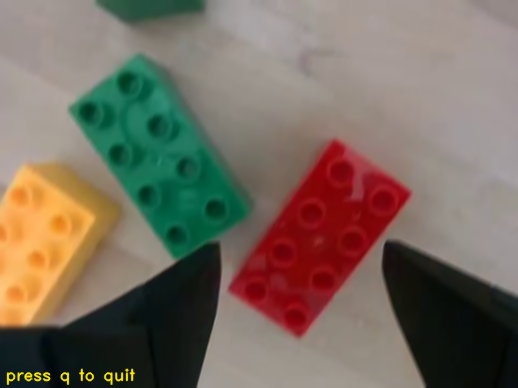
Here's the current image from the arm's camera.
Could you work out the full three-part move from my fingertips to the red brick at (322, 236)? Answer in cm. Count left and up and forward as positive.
[-0.7, +0.4, +0.6]
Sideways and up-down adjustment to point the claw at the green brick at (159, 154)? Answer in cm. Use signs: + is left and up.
[+4.5, +2.9]
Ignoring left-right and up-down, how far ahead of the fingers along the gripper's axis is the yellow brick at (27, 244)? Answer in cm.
1.0
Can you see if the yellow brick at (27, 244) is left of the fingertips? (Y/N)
Y
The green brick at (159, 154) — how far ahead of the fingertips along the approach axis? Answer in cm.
1.4
